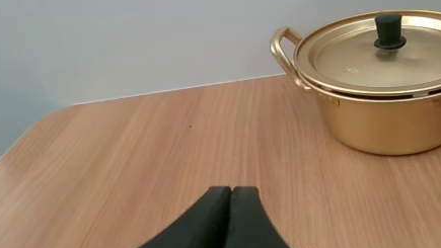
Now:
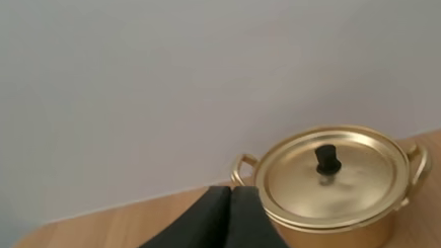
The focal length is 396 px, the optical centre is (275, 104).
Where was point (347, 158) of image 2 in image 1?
[413, 37]
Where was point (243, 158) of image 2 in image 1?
[285, 32]
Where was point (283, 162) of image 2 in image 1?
[333, 41]
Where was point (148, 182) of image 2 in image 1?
[178, 70]
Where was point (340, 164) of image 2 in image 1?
[404, 40]
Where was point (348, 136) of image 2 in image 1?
[416, 20]
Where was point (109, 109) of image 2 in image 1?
out of view
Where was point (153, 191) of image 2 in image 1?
[183, 82]
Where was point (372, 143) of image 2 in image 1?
out of view
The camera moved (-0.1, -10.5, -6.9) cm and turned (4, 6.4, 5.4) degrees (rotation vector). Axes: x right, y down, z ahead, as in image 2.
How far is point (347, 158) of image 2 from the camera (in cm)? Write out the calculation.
Match in image 1: (413, 37)
Lens distortion: small
With the camera's turn undone = (413, 37) rotated by (-4, -6.4, -5.4) degrees = (359, 57)
Shift in y = 57 - 158 = -101 px
Pixels from centre = 57 - 104 = -47 px
Depth = (focal length × move down - pixels from centre × move ahead) / shift = (396 × (-10.5) - (-47) × (-6.9)) / (-101) = (-4158 - 324.3) / (-101) = -4482.3 / (-101) = 44.4 cm
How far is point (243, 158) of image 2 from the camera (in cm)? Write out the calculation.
Match in image 1: (285, 32)
Lens distortion: small
With the camera's turn undone = (285, 32) rotated by (-4, -6.4, -5.4) degrees = (235, 61)
Shift in y = 61 - 158 = -97 px
Pixels from centre = 61 - 104 = -43 px
Depth = (focal length × move down - pixels from centre × move ahead) / shift = (396 × (-10.5) - (-43) × (-6.9)) / (-97) = (-4158 - 296.7) / (-97) = -4454.7 / (-97) = 45.9 cm
